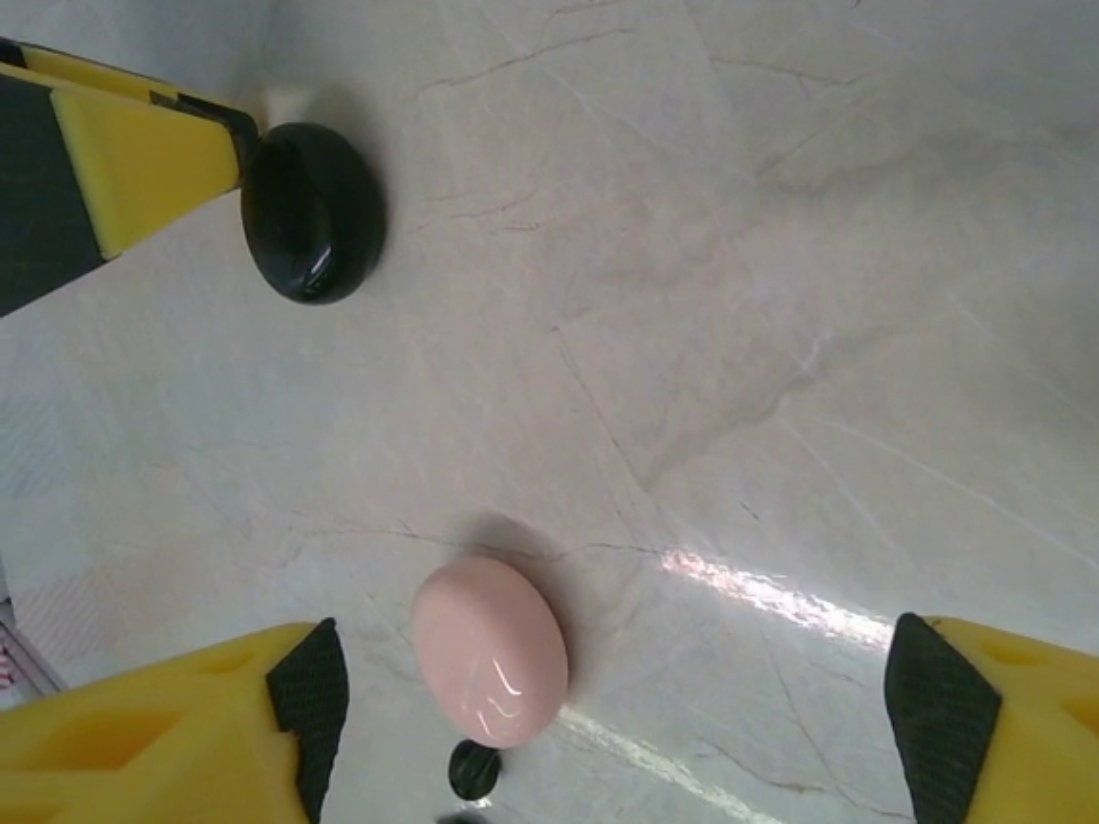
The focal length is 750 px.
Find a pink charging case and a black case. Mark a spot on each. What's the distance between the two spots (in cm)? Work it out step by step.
Pink charging case: at (492, 650), depth ~ 18.3 cm
Black case: at (316, 211), depth ~ 19.1 cm
Difference across the image ~ 11.8 cm
Depth difference = 19.1 - 18.3 = 0.8 cm
Distance = sqrt(difference across the image**2 + depth difference**2) = sqrt(11.8**2 + 0.8**2) = 11.8 cm
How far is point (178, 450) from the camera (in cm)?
32.6
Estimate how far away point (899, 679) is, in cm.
8.9
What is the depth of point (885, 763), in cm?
14.4
